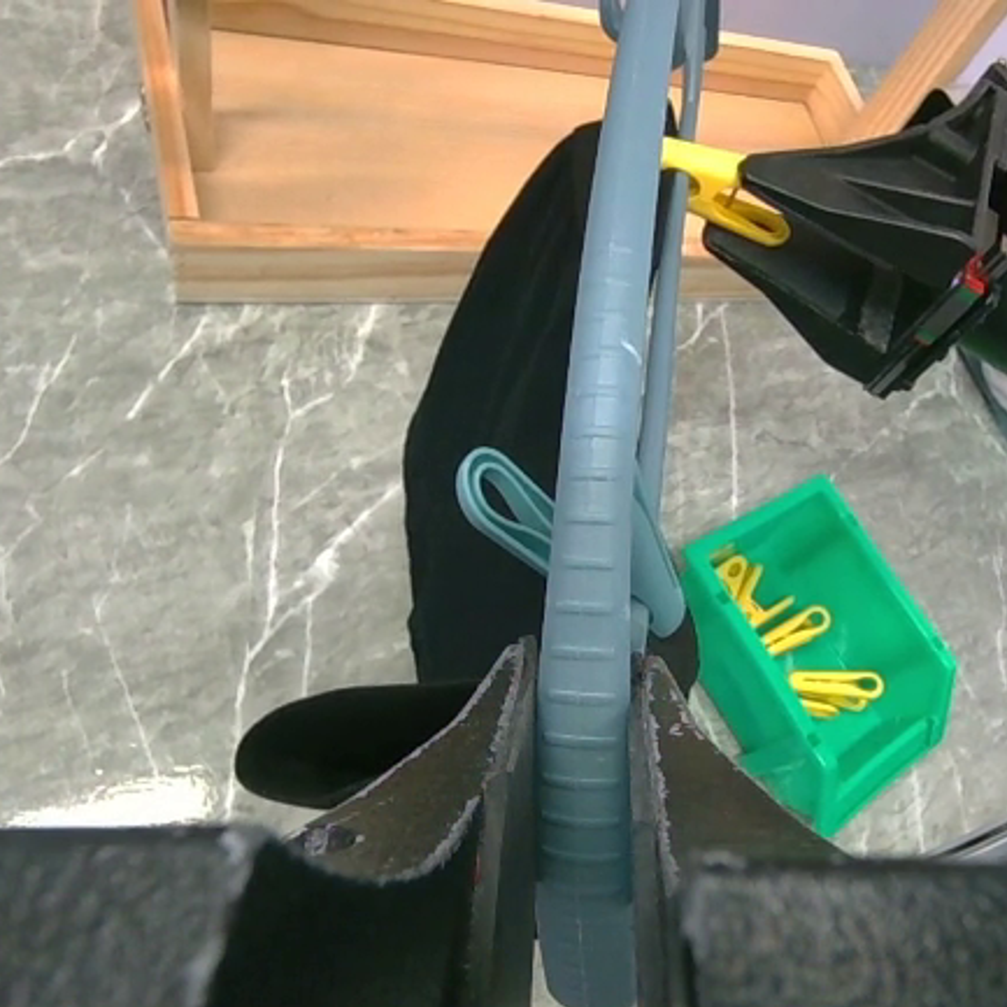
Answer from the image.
If the green bin at (x=824, y=768) were knocked straight sideways toward the closer of the photo's left and right edges, which edge would it head for, left or right?
Right

Which way should the camera pan to push the green bin at (x=824, y=768) further from the centre of the view, left or right?
Left

